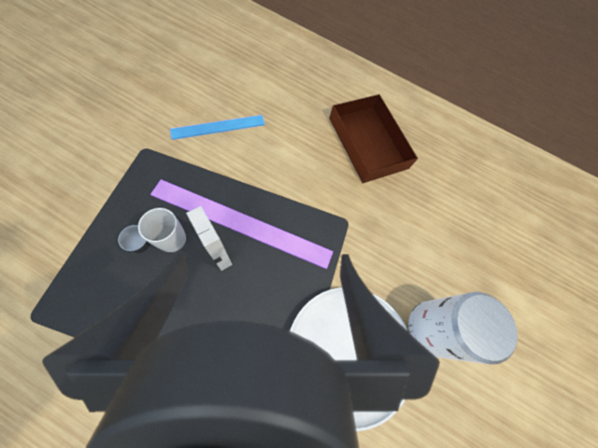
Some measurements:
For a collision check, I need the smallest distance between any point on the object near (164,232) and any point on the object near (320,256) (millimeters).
28 mm
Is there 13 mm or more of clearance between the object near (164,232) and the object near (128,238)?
No
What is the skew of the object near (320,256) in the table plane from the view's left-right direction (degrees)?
22 degrees
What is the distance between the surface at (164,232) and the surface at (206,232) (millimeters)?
148 mm
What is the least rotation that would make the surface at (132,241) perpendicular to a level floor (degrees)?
90 degrees
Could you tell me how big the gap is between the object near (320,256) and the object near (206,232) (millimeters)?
23 mm
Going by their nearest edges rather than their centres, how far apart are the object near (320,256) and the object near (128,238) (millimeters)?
52 mm
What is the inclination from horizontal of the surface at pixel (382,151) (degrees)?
0 degrees
